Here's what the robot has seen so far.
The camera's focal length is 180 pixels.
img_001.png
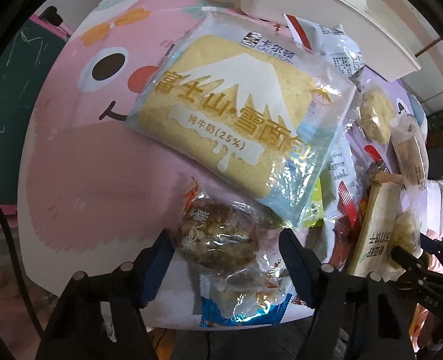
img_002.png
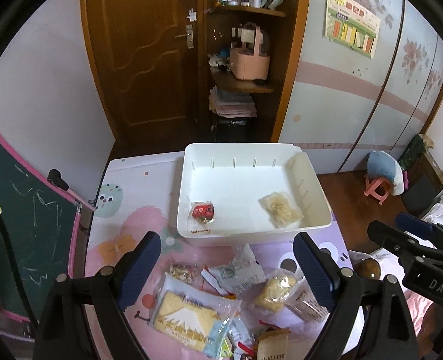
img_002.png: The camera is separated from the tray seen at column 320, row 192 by 0.369 m.
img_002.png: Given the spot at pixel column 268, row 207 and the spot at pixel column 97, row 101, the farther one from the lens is the spot at pixel column 97, row 101.
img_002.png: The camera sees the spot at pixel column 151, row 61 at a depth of 1.067 m.
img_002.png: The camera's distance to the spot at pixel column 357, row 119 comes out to 0.943 m.
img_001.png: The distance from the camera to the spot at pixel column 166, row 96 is 0.095 m.
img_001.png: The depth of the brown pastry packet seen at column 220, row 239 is 0.096 m.
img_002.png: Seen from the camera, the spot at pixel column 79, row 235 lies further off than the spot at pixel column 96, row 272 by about 0.503 m.
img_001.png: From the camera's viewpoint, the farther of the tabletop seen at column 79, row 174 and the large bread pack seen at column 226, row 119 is the tabletop.
